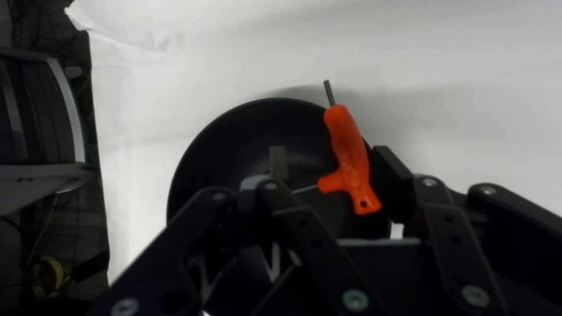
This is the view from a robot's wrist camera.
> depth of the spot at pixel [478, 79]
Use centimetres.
About 27.5 centimetres.
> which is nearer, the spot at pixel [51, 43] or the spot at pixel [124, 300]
The spot at pixel [124, 300].
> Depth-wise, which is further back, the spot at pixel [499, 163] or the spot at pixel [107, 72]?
The spot at pixel [107, 72].
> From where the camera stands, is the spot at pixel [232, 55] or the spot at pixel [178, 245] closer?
The spot at pixel [178, 245].
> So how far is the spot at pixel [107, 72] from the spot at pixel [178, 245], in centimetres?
About 41.6 centimetres.
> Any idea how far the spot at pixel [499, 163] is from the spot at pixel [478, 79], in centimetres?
About 7.3 centimetres.
